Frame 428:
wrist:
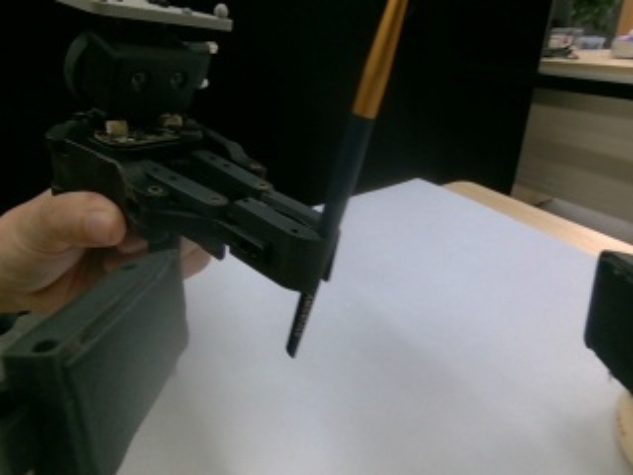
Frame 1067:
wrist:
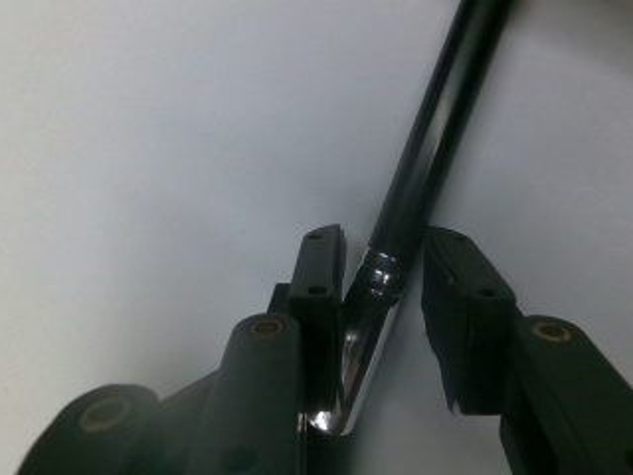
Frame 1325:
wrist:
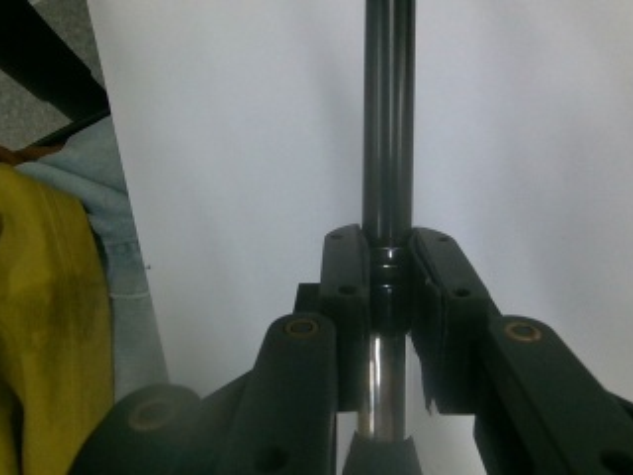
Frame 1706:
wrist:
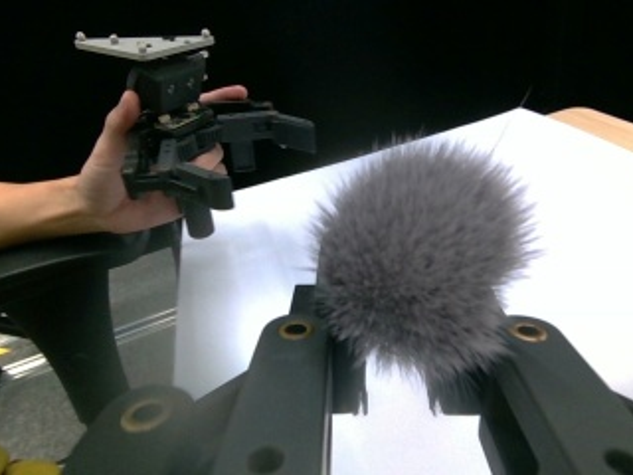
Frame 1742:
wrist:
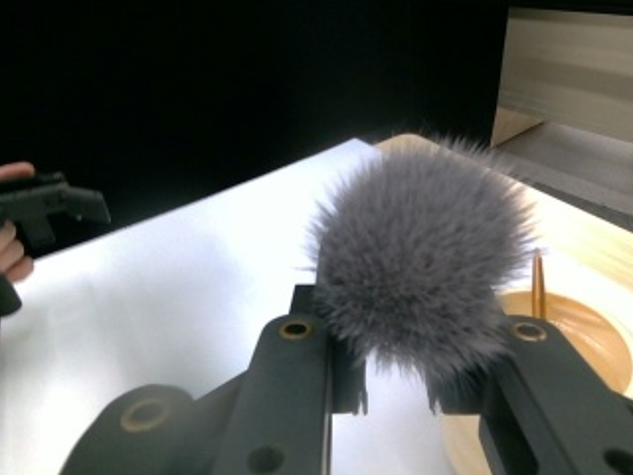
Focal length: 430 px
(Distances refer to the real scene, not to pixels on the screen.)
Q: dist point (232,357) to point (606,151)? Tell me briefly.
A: Close to 1878 mm.
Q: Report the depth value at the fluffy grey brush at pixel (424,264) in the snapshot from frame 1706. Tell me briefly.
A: Around 68 mm.
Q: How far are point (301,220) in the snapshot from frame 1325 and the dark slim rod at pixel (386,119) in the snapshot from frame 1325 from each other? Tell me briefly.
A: I'd say 112 mm.
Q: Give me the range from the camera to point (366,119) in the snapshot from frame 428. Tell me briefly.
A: Depth: 131 mm.
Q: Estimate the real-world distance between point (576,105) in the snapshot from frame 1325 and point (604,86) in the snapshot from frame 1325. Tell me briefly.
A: It's about 14 mm.
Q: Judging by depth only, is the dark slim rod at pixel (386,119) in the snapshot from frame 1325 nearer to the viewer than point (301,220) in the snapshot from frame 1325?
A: Yes.
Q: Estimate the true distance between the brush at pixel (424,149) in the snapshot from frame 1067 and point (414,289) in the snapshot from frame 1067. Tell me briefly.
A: The distance is about 30 mm.
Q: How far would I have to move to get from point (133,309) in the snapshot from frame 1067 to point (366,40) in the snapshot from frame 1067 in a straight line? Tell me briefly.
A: I'd say 100 mm.
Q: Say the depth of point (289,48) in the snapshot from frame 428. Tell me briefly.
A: It's roughly 929 mm from the lens.
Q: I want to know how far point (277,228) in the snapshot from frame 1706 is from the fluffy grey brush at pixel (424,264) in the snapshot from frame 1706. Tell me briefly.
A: Around 411 mm.
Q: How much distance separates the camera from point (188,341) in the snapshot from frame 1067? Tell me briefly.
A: I'd say 127 mm.
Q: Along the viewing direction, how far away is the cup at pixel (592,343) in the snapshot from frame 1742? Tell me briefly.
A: Somewhere near 225 mm.
